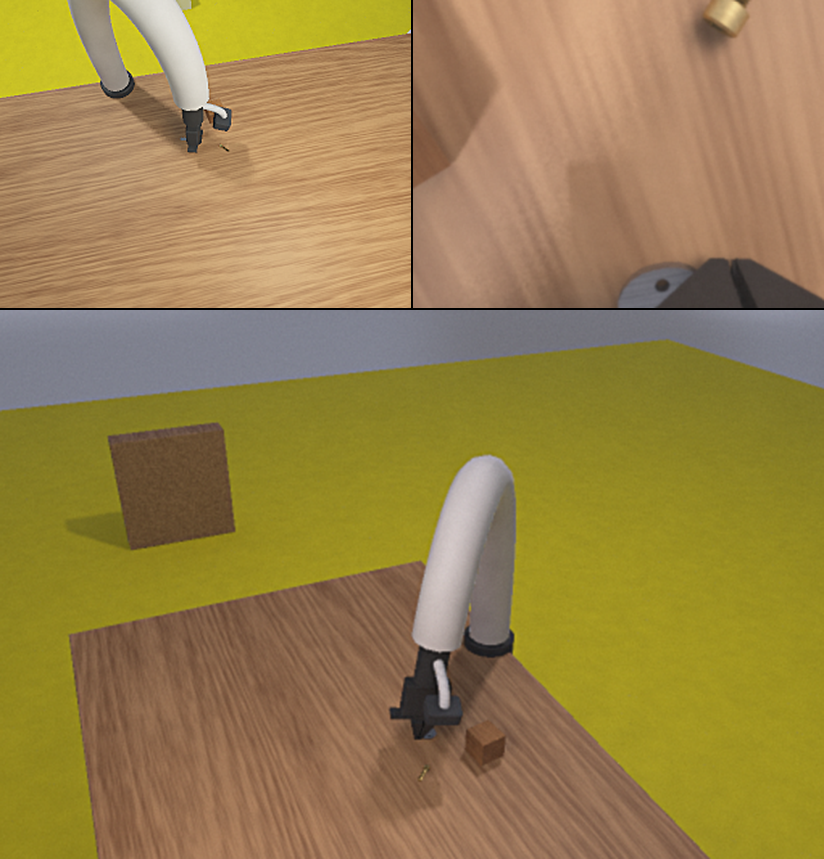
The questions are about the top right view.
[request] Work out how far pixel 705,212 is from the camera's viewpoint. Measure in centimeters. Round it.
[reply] roughly 10 centimeters
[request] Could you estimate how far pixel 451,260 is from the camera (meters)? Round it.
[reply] roughly 0.10 meters
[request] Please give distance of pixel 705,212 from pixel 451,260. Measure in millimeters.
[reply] roughly 63 millimeters
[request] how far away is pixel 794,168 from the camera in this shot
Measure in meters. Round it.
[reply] roughly 0.09 meters
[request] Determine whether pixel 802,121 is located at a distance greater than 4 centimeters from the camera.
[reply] yes
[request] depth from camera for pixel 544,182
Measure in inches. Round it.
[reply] roughly 4 inches
